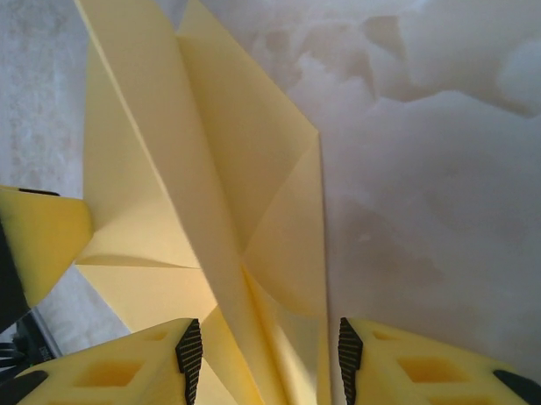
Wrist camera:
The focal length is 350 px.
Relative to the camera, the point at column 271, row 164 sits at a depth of one hundred eighteen millimetres.
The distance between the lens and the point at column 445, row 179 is eighty-two millimetres.
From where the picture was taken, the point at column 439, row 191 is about eighty-three millimetres away.
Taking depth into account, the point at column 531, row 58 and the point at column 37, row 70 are three hundred forty millimetres apart.
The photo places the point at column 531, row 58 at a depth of sixty-nine millimetres.
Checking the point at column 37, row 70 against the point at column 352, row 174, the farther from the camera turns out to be the point at column 37, row 70.
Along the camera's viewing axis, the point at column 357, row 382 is seventy-eight millimetres out.
